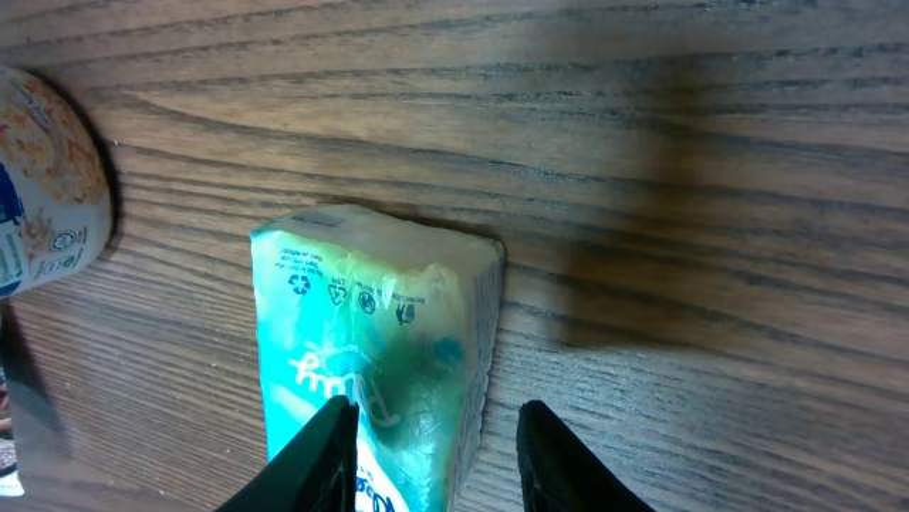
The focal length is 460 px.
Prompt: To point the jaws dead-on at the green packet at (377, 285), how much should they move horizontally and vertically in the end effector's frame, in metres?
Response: Move the gripper 0.014 metres left and 0.030 metres up.

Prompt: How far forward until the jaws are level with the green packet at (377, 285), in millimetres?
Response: 5 millimetres along the approach axis.

